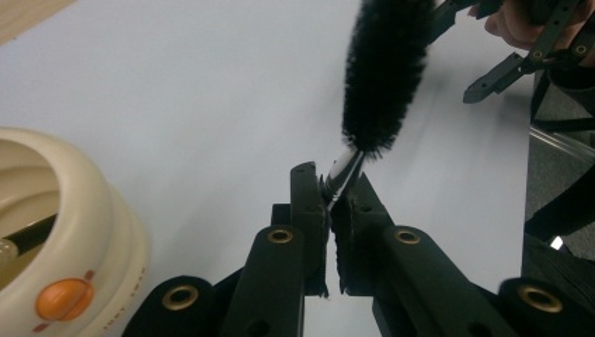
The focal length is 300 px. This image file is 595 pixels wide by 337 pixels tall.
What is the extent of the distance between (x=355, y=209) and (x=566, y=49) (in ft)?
0.75

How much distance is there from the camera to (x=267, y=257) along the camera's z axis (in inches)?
2.67

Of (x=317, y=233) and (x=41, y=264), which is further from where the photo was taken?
(x=41, y=264)

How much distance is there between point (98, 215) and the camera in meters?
0.13

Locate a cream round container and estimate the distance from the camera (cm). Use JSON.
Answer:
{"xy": [63, 238], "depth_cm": 11.8}

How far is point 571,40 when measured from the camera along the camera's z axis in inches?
8.16

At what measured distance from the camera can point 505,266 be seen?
25.2 cm

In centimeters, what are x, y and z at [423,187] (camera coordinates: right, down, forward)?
(11.6, 1.8, 27.8)

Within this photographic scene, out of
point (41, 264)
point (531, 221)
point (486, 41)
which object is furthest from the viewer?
point (531, 221)

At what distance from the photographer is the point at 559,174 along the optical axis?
106.3 cm

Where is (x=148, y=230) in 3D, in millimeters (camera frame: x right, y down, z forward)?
(-107, 46, 219)

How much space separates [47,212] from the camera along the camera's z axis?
0.630ft

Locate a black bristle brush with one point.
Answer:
(386, 69)

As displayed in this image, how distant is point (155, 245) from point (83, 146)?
0.342ft

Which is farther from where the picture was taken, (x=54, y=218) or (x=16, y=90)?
(x=16, y=90)

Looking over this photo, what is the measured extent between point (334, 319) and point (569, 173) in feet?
4.21

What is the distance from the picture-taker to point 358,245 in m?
0.08

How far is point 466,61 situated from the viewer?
0.39m

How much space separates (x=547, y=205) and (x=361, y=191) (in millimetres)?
524
